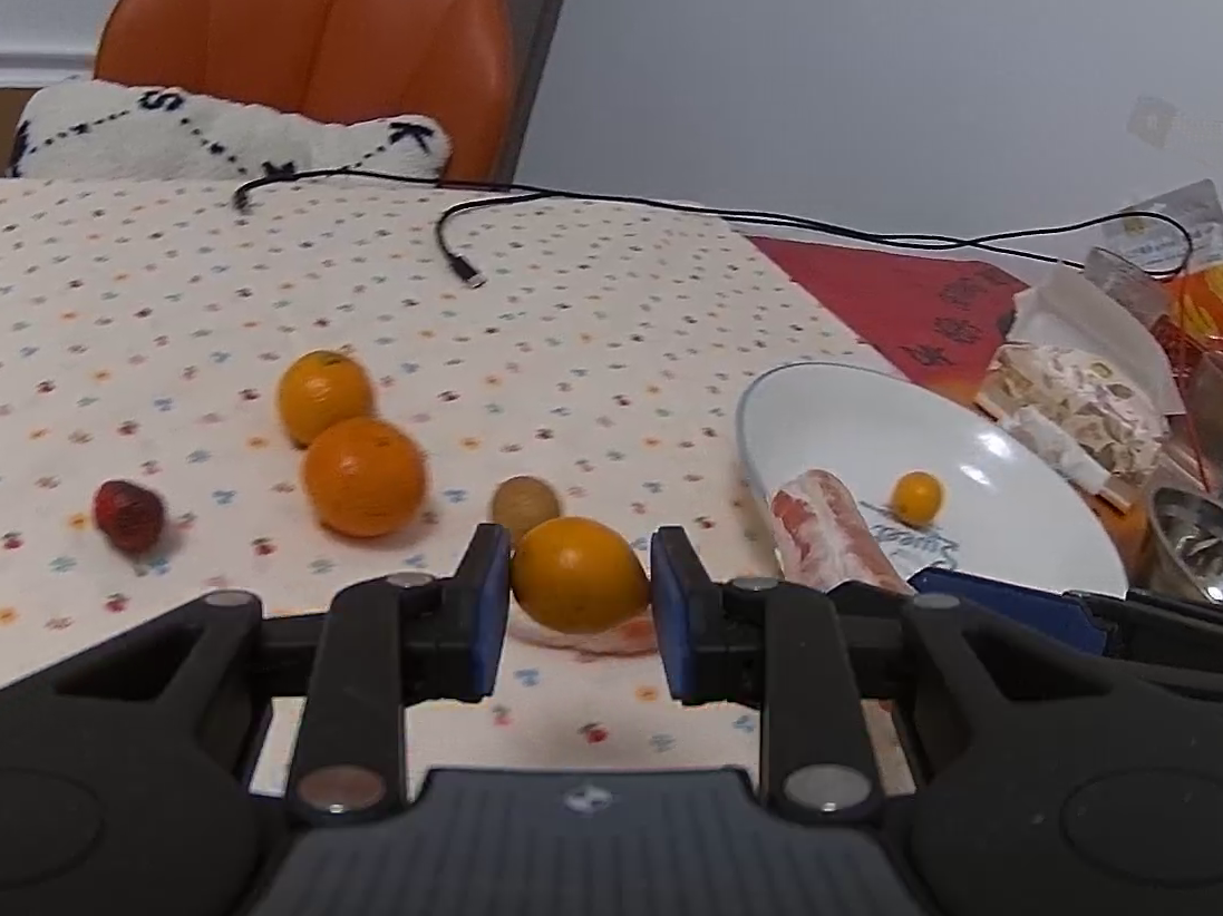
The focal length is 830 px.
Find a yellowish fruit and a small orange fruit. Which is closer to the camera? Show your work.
Yellowish fruit: pixel (578, 573), depth ≈ 14.7 cm
Small orange fruit: pixel (360, 468), depth ≈ 26.7 cm
Comparison: 14.7 < 26.7
Closer to the camera: yellowish fruit
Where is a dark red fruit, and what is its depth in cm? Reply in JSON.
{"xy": [132, 518], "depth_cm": 23.0}
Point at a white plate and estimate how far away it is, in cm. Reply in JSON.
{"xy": [1017, 523], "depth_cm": 38.7}
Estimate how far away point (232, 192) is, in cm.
49.8
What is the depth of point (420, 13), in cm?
87.8
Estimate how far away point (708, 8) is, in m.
1.42
